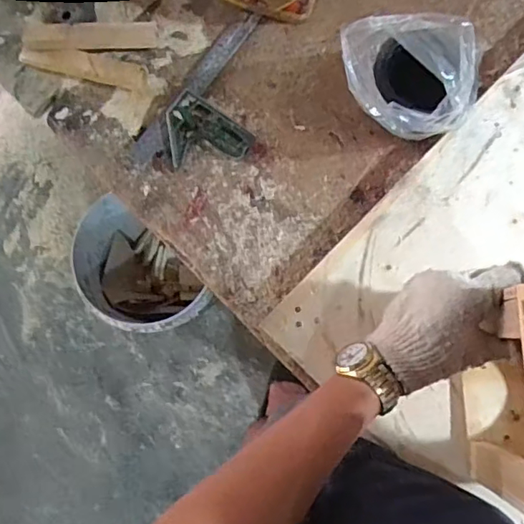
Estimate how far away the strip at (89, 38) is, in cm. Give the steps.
Edges: (22, 36), (157, 35)
Real size: about 15.9 cm
Size in pixels = sqrt((157 - 22)^2 + (36 - 35)^2) = 135 px
Focal length: about 540 px
Distance from the camera = focal length * real size / size in pixels = 540 * 15.9 / 135 = 63.6 cm
